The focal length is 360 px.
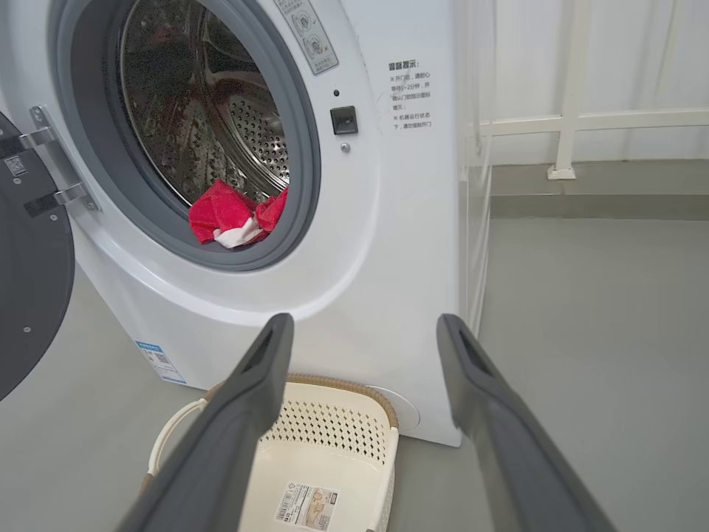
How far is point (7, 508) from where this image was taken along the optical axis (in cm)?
58.3

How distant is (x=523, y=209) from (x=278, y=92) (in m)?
0.894

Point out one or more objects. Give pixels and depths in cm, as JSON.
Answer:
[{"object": "white railing", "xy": [619, 117], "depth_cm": 93.0}]

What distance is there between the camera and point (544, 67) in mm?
958

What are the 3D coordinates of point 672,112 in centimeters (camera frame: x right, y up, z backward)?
(81.6, 39.4, -90.3)

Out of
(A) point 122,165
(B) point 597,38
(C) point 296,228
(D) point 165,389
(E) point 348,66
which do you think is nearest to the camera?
(E) point 348,66

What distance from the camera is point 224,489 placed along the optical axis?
6.0cm

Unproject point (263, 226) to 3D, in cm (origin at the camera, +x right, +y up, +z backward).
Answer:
(-12.6, 5.4, -50.0)

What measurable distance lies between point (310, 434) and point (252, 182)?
487mm

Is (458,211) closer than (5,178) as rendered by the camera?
Yes

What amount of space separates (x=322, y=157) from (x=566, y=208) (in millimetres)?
880

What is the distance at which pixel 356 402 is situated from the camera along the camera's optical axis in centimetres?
50.0

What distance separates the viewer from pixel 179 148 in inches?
24.21

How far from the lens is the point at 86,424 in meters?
0.717

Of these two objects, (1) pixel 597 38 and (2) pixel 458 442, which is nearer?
(2) pixel 458 442

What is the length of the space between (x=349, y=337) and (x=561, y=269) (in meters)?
0.610

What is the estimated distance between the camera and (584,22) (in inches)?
33.23

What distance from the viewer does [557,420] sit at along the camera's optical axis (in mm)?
539
